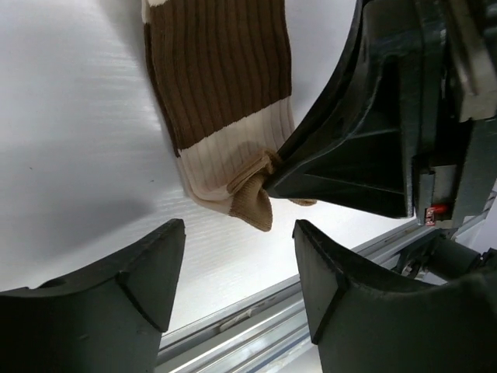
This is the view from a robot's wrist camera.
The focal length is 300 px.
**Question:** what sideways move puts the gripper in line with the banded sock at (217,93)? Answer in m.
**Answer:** 0.010 meters left

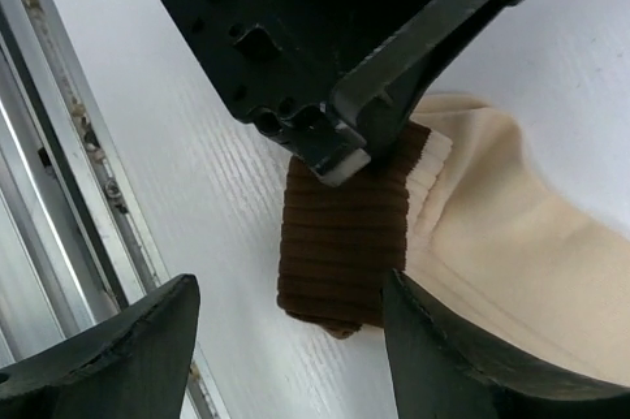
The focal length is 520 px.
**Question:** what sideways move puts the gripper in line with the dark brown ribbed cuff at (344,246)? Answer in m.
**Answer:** 0.018 meters right

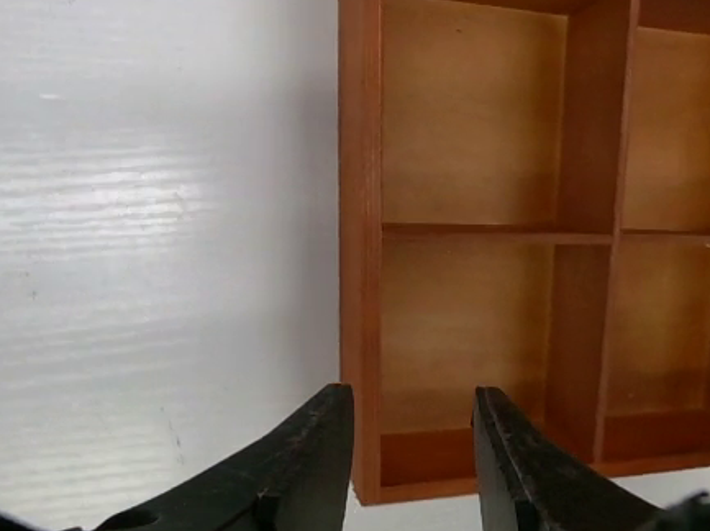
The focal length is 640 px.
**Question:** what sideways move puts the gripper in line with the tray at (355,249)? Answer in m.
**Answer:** 0.020 meters left

